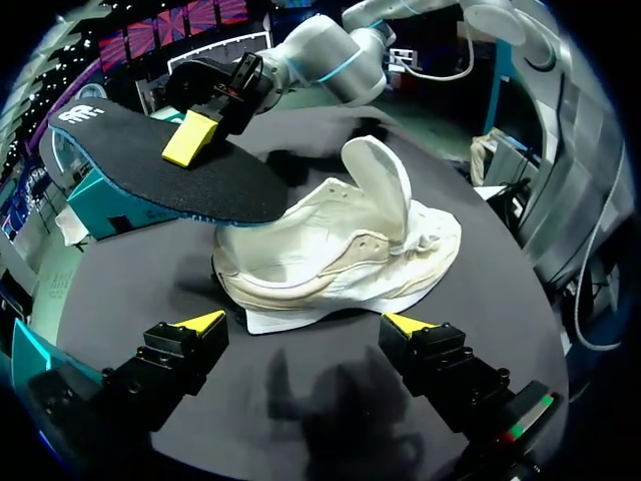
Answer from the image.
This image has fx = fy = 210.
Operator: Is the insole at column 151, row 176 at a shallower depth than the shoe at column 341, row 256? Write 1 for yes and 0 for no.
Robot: 1
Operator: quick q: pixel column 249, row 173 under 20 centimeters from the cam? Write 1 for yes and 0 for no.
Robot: 1
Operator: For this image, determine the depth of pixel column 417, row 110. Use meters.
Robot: 3.027
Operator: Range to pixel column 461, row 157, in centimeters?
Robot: 184.0
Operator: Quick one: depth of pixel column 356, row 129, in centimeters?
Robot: 55.9
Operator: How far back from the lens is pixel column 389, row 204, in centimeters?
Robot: 18.3
